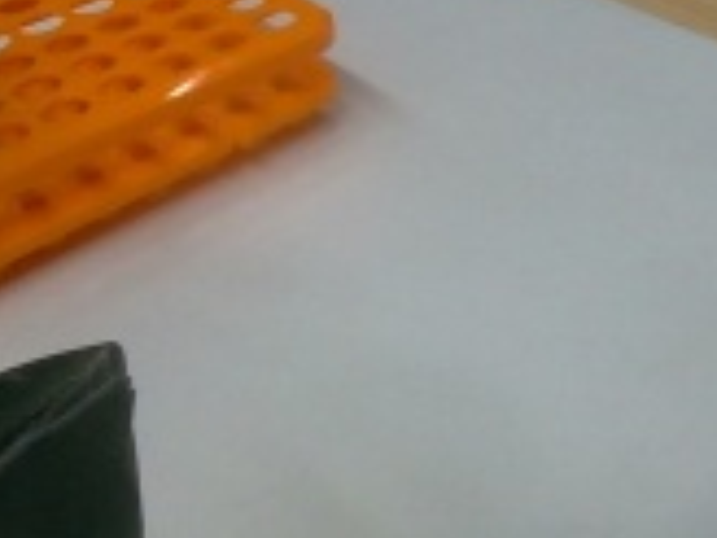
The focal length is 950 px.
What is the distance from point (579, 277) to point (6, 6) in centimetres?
26.7

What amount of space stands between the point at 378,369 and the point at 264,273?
0.216 ft

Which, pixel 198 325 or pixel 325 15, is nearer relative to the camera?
pixel 198 325

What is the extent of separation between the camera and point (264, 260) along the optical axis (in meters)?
0.358

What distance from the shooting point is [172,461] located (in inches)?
11.56

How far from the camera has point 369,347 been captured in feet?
1.042

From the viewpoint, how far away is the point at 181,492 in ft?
0.934

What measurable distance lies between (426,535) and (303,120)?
0.714 feet

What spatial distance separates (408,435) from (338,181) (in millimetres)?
133

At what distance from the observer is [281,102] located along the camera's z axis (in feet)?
1.312

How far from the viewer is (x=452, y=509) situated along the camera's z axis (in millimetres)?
266

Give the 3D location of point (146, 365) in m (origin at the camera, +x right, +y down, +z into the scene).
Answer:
(-0.068, 0.032, 0.326)

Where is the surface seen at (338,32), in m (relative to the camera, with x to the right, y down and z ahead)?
(-0.008, -0.115, 0.479)

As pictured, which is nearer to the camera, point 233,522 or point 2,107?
point 233,522

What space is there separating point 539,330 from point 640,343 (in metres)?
0.034

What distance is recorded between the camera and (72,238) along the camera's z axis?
381 mm

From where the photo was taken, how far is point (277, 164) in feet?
1.316

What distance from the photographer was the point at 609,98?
0.410 meters

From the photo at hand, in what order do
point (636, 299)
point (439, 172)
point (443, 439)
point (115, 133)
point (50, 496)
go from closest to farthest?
point (50, 496), point (443, 439), point (636, 299), point (115, 133), point (439, 172)

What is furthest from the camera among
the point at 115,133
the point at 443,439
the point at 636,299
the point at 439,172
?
the point at 439,172

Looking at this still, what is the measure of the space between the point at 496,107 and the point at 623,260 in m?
0.111

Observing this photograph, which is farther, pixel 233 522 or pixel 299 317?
pixel 299 317

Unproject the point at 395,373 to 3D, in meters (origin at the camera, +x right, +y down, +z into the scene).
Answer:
(0.013, 0.034, 0.307)
